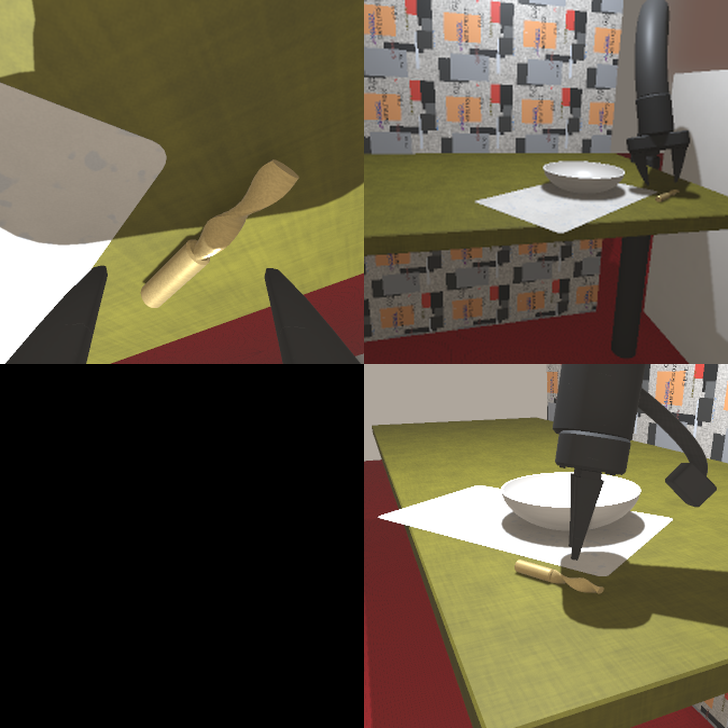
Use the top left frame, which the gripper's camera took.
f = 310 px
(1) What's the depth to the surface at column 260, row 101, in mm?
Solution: I'd estimate 89 mm.
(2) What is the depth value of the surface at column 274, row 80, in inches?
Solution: 3.3 in or so.
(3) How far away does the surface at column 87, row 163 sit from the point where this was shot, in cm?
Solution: Depth: 9.3 cm.
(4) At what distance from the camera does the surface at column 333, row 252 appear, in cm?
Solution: I'd say 16.2 cm.
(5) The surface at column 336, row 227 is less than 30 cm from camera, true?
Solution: Yes.
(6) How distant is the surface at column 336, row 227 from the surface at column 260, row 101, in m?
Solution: Looks like 0.088 m.
